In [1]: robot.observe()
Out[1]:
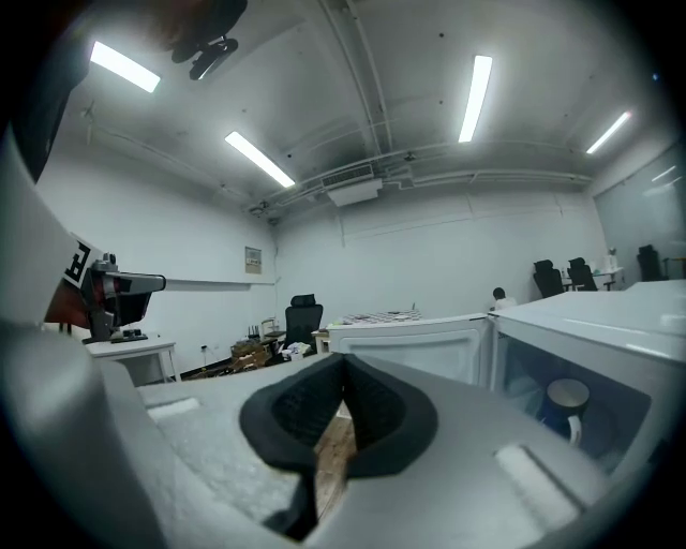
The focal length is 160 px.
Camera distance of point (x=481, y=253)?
2.45 m.

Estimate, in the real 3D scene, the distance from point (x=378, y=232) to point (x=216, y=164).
3.33 m.

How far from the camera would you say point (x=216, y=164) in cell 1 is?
2.04 m.

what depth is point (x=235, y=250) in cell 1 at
2.92 m.

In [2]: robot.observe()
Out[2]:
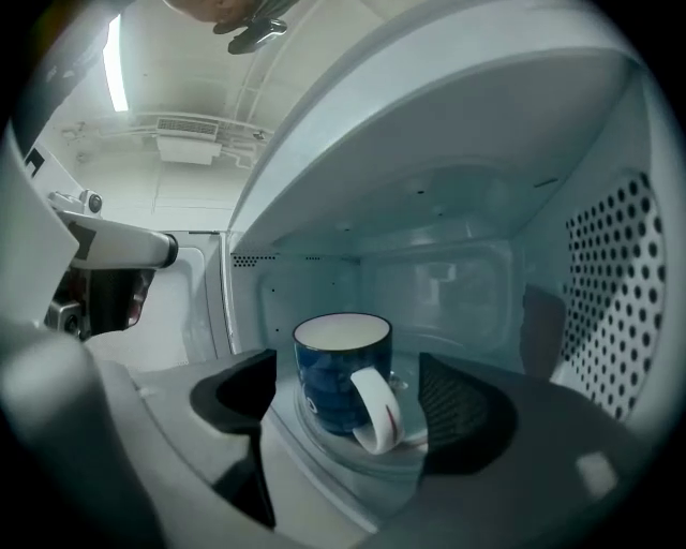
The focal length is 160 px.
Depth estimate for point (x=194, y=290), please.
0.16 m.

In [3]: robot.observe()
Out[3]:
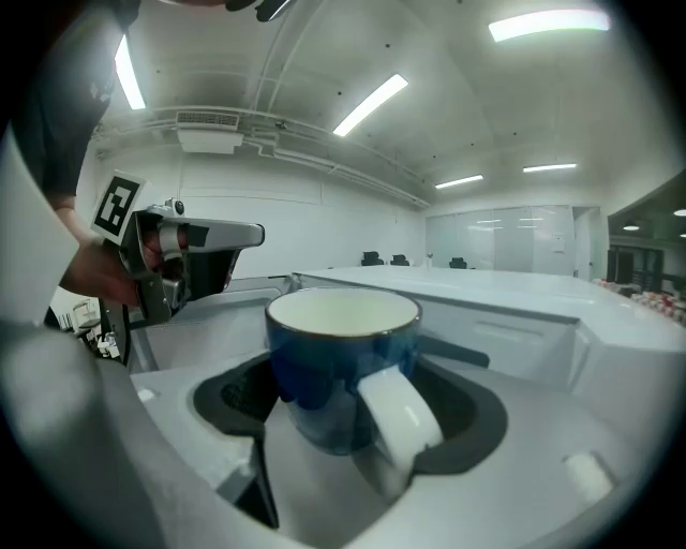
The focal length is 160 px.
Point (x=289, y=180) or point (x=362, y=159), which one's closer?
Point (x=289, y=180).

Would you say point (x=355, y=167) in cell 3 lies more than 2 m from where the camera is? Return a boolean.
True

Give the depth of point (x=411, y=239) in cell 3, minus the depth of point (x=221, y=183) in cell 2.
2.90 m.

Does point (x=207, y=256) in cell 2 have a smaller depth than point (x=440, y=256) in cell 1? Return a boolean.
True

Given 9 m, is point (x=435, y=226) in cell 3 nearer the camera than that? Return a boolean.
True

